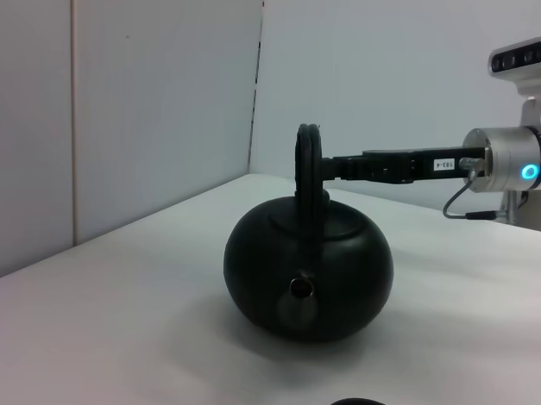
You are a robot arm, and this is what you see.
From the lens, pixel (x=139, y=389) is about thirty-four centimetres away.
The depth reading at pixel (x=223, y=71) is seventy-three centimetres.
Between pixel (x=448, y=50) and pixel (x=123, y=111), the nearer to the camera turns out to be pixel (x=123, y=111).
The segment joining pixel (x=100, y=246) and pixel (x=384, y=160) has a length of thirty-one centimetres.
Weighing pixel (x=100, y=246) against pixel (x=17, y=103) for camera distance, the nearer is pixel (x=17, y=103).
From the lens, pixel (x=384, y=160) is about forty-one centimetres away.
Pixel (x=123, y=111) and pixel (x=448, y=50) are forty-four centimetres apart.
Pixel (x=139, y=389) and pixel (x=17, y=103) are twenty-six centimetres apart.
